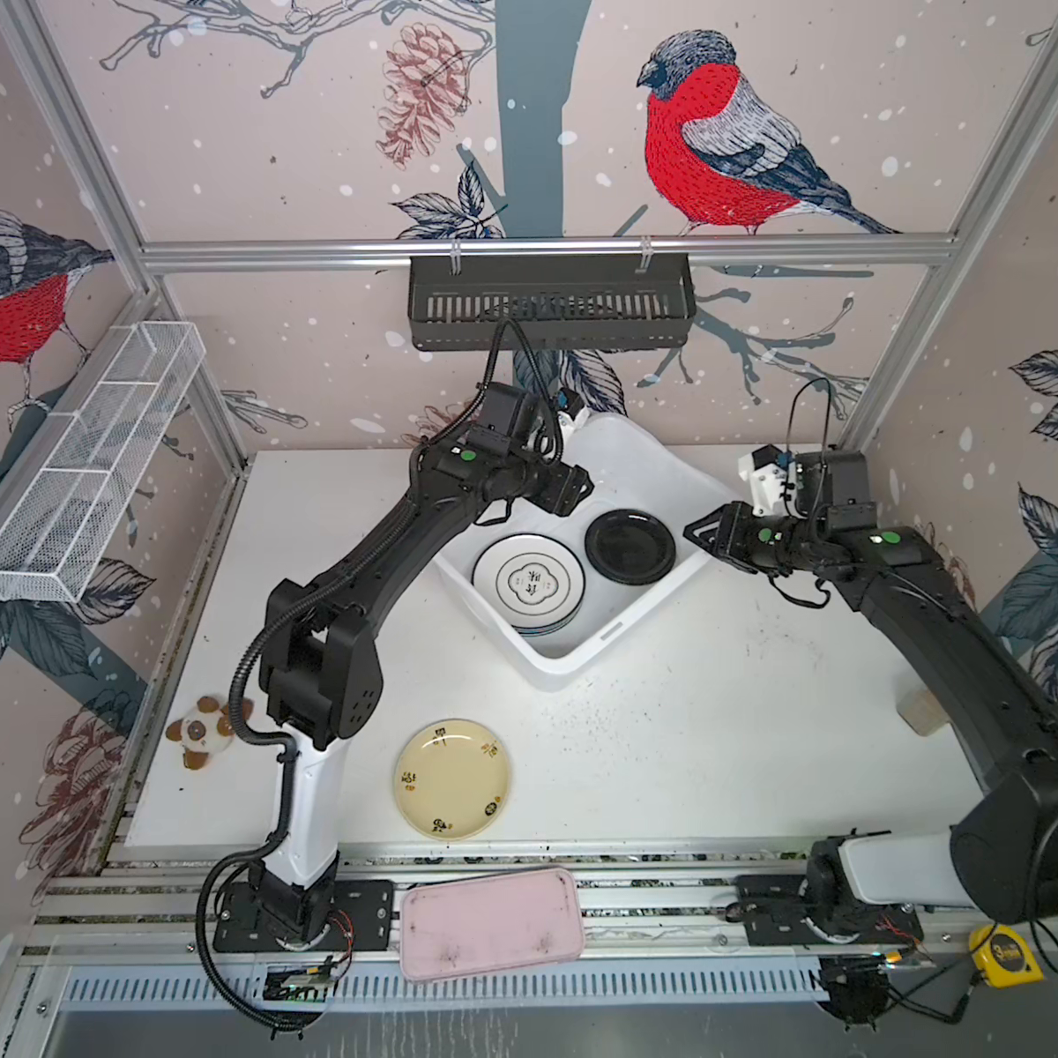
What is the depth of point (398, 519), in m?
0.596
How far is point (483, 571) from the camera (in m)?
1.030
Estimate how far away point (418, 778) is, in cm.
85.1
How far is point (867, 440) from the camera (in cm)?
121.2
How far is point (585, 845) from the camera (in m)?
0.816
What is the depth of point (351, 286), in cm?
101.7
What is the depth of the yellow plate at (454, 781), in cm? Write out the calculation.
Opposite edges: (428, 729), (480, 833)
Real span: about 14.7 cm
Apparent span = sqrt((480 - 428)^2 + (833 - 729)^2) = 116 px
Focal length: about 640 px
Depth = focal length * real span / apparent span = 640 * 14.7 / 116 = 81.1 cm
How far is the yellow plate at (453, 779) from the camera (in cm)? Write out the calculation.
Opposite edges: (399, 806), (507, 752)
Real span: about 15.6 cm
Apparent span = sqrt((507 - 399)^2 + (806 - 752)^2) = 121 px
Depth = focal length * real span / apparent span = 640 * 15.6 / 121 = 82.5 cm
